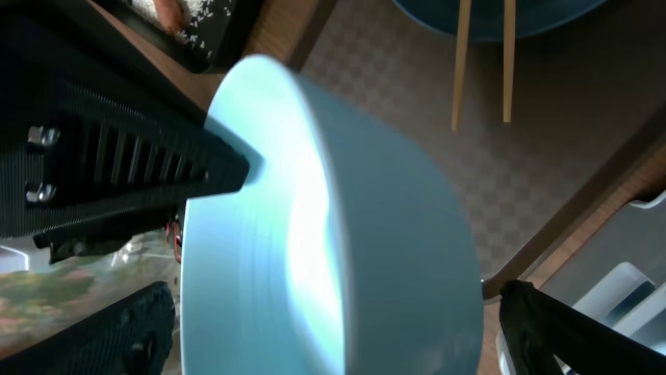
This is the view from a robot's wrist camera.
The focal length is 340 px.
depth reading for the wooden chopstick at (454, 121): 231 mm
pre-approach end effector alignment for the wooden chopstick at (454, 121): 84 mm to the right / 15 mm up
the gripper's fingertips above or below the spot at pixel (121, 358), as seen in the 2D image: above
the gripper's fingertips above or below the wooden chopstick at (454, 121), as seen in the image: below
